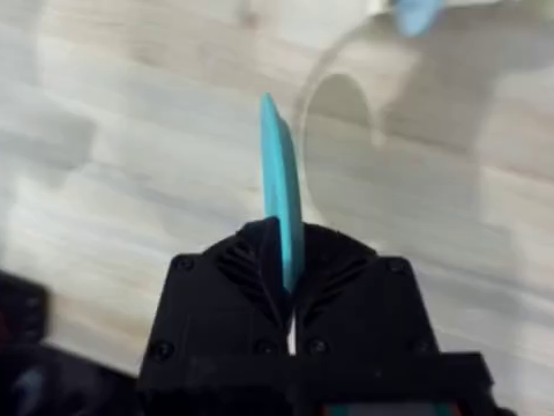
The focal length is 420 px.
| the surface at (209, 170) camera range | 14.1 in |
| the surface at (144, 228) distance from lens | 15.4 in |
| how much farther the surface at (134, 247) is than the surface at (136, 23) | 2.8 in |
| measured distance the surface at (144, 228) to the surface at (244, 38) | 7.5 in |
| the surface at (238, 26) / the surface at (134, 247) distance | 8.7 in |
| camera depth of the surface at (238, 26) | 12.3 in |
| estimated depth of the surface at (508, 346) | 14.0 in |
